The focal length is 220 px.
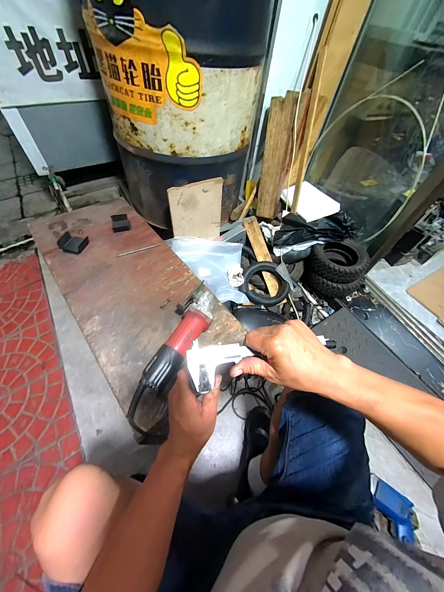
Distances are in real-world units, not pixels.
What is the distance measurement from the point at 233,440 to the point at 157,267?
0.65 m

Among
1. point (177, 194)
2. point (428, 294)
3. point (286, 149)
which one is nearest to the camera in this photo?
point (177, 194)

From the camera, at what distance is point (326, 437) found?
0.45m

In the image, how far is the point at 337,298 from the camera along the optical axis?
3.515 ft

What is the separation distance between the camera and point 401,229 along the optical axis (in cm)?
98.7

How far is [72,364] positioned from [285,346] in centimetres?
89.7

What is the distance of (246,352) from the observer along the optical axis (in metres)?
0.34

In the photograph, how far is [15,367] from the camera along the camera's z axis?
2.850 feet

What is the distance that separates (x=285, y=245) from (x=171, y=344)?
2.493 feet

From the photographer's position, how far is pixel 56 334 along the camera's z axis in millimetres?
926

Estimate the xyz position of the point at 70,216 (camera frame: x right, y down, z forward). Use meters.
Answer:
(-0.563, -0.296, 0.815)

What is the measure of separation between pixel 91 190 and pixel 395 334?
5.722 ft

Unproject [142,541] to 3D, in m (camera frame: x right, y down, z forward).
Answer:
(-0.098, 0.304, 0.274)

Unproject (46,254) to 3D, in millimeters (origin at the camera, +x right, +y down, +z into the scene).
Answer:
(-561, -133, 701)

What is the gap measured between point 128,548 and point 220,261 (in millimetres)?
947

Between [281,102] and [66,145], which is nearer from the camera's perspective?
[281,102]

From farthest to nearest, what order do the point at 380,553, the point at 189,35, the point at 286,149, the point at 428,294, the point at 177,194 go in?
the point at 428,294
the point at 286,149
the point at 177,194
the point at 189,35
the point at 380,553

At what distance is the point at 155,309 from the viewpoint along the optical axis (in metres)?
0.61

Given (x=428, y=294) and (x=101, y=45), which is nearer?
(x=101, y=45)

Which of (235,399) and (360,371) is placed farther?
(235,399)

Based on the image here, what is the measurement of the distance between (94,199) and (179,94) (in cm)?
89.0

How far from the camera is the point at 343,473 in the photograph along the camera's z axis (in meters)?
0.43

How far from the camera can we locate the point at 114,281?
656 millimetres
